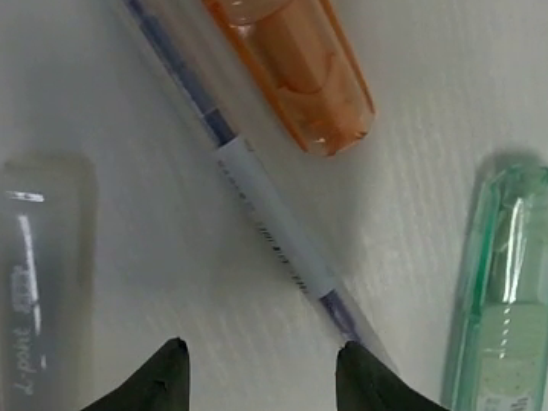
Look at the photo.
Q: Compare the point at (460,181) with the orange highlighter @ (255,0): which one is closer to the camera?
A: the orange highlighter @ (255,0)
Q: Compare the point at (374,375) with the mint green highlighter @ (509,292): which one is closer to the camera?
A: the point at (374,375)
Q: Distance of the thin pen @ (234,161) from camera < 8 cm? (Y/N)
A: N
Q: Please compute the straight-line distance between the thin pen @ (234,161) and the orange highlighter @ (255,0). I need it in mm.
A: around 38 mm
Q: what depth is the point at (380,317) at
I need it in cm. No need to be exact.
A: around 17 cm
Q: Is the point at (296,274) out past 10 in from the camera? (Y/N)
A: N
